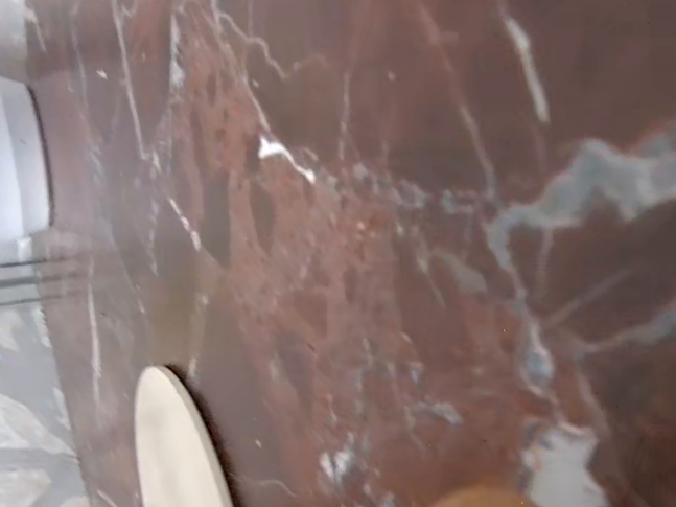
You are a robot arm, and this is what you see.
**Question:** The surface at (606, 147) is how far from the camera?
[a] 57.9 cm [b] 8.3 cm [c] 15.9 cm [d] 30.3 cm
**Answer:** [b]

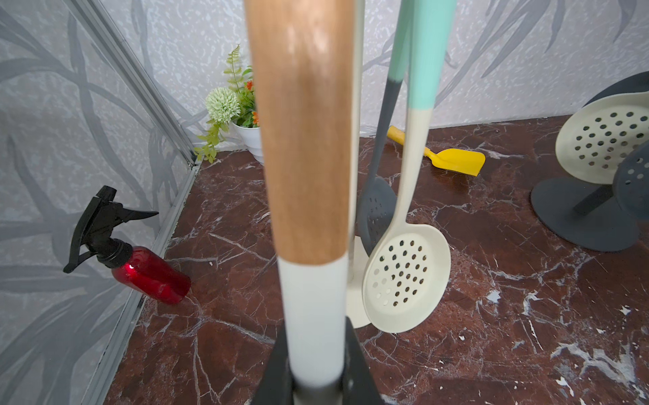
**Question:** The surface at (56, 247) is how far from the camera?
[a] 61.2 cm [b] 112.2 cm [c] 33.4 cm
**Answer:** [c]

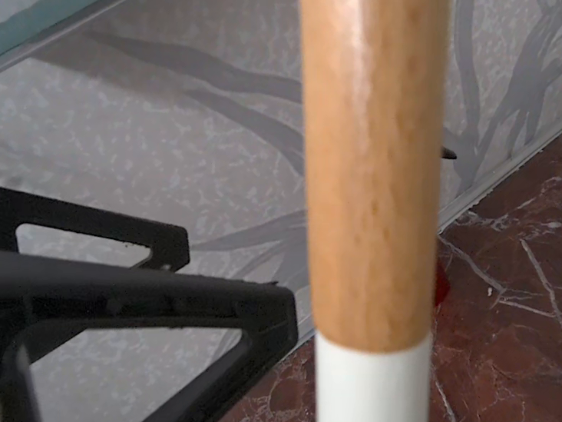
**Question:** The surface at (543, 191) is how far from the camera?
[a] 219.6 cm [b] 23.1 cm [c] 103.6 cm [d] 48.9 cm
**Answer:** [d]

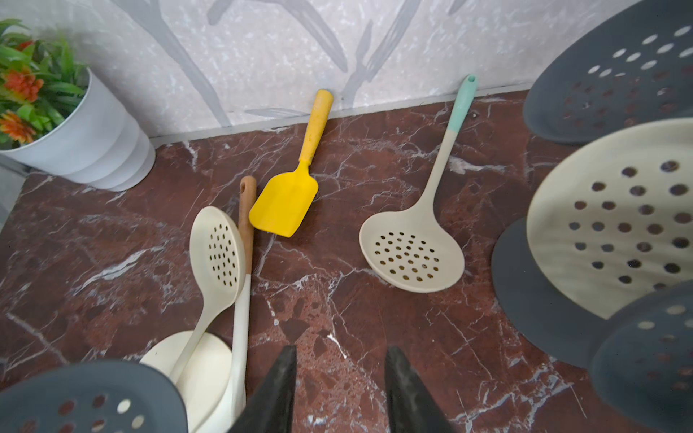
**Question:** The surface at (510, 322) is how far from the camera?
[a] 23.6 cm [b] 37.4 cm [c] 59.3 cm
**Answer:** [a]

